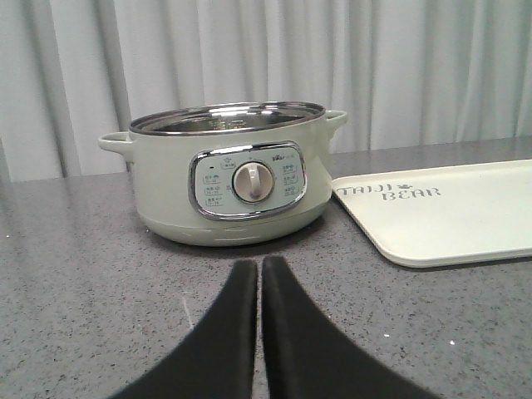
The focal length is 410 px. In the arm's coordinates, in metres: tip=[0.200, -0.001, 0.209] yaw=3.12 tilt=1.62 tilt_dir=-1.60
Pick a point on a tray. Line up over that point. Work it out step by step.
Tray: at (450, 215)
Spot straight below the gripper: below the picture
Gap right in the picture ≈ 0.223 m
Gap up in the picture ≈ 0.336 m
Picture right, in the arm's axes = (cos(yaw), sin(yaw)) = (cos(3.12), sin(3.12)) = (-1.000, 0.022)
Picture up, in the arm's axes = (-sin(yaw), cos(yaw)) = (-0.022, -1.000)
Move = gap right × picture right + gap up × picture up = 0.223 × (-1.000, 0.022) + 0.336 × (-0.022, -1.000) = (-0.230, -0.331) m
Target = tip + move = (0.200, -0.001) + (-0.230, -0.331) = (-0.030, -0.332) m
Length of the move = √((-0.230)² + (-0.331)²) = 0.403 m
Lined up before moving (within 0.02 m)? 0.403 ≥ 0.02, so no
